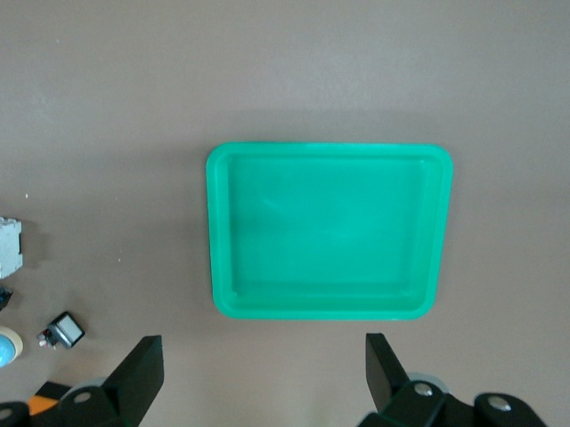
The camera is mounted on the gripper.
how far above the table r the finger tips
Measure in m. 0.348 m.
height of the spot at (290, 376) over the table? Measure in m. 0.000 m.
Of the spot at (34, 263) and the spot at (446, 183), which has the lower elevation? The spot at (34, 263).
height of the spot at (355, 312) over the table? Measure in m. 0.026 m.
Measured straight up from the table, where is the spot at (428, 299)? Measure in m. 0.027 m.
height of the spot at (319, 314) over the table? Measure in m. 0.027 m.
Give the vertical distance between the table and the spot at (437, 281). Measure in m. 0.024 m.
